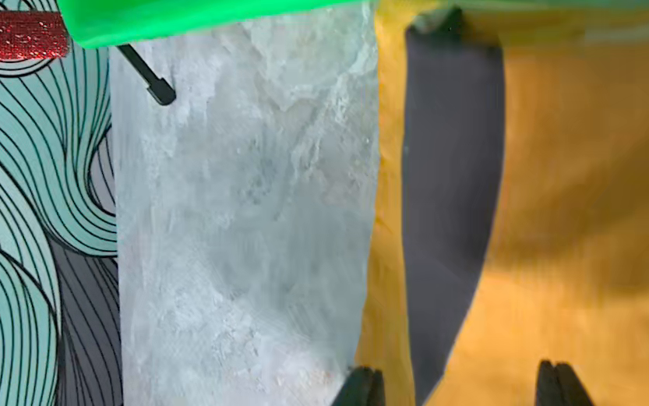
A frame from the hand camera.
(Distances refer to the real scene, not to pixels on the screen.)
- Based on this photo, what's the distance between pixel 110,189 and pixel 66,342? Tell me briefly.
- Looks like 17.4 cm.
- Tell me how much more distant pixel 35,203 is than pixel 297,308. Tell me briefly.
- Around 32.7 cm, I think.
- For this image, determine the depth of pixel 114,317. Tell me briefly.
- 78.6 cm from the camera.
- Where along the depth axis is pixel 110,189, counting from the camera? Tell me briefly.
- 74.3 cm.
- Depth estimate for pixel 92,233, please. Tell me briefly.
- Looks like 73.5 cm.
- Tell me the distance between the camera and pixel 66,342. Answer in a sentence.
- It's about 75.7 cm away.
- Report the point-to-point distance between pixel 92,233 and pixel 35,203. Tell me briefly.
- Just about 6.9 cm.
